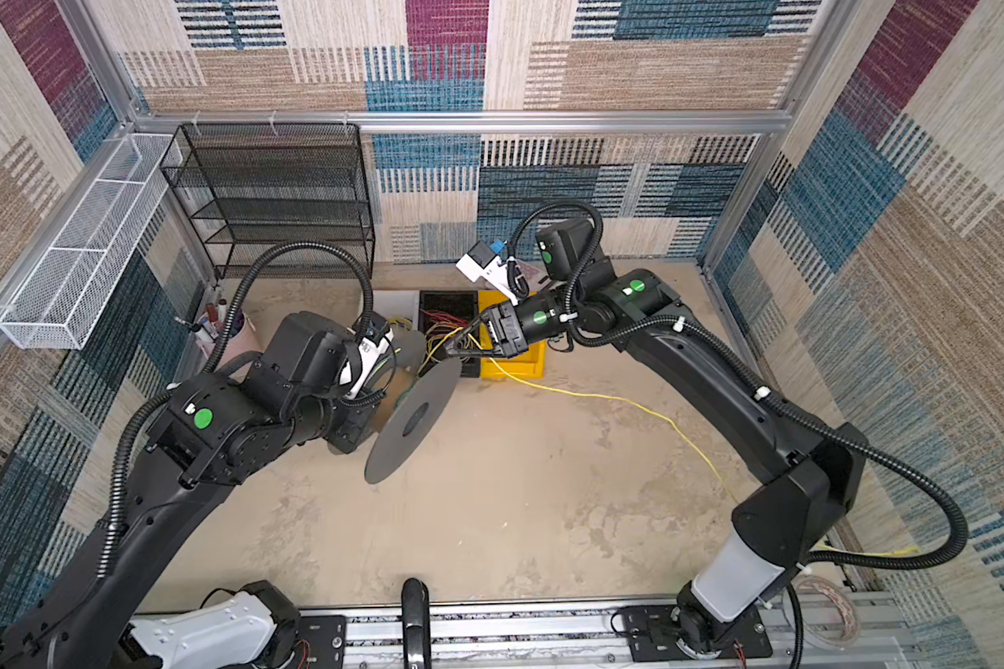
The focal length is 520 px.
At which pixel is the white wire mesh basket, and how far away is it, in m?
(64, 298), 0.718 m
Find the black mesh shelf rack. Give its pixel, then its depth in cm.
(240, 183), 108.5 cm
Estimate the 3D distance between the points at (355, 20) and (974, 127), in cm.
86.3
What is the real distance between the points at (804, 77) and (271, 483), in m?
1.178
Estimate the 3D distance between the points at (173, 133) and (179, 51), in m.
0.135
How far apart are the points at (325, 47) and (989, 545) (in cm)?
116.5
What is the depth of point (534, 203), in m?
1.164
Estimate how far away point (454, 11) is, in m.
0.842
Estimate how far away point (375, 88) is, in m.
0.940
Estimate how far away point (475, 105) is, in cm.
97.5
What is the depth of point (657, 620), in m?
0.756
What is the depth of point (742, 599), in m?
0.592
